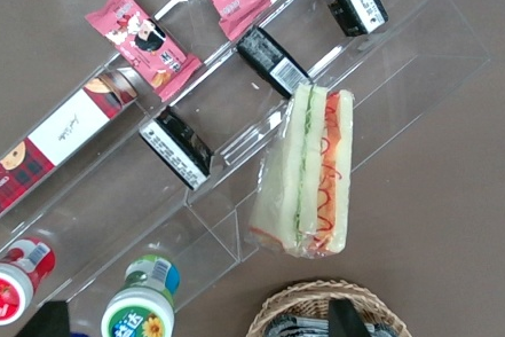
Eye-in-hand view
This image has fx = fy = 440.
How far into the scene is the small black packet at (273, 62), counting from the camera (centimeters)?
38.6 cm
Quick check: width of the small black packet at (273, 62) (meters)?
0.030 m
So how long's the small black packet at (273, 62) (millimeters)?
64 mm
